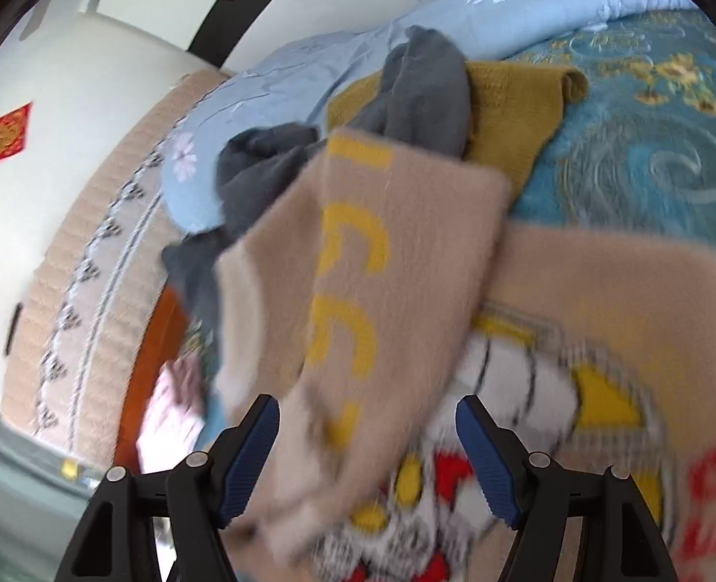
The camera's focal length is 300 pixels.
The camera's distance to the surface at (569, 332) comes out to 116 mm.
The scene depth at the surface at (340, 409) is 175 mm.
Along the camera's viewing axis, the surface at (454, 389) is 152 mm out.
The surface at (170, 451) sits 428 mm from the camera.
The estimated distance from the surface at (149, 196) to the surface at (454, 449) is 1149 mm.
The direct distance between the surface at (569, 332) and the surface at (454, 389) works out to 68 mm.
